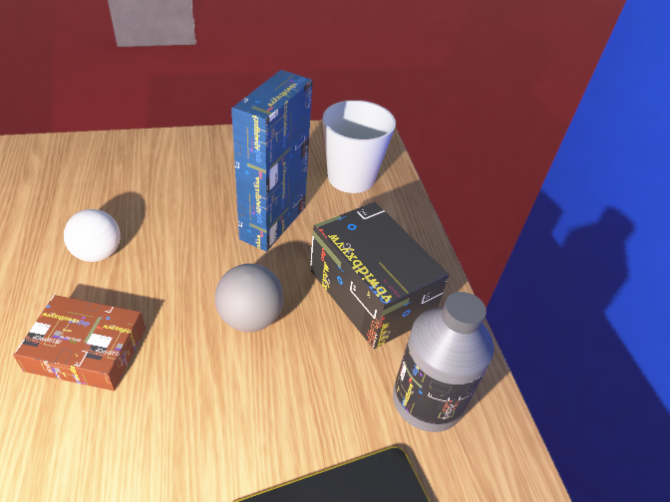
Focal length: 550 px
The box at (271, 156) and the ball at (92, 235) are 20.3 centimeters apart.
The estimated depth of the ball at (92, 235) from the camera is 55.3 centimeters.
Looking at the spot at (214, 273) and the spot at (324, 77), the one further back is the spot at (324, 77).
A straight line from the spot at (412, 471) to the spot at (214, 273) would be 28.6 centimeters long.
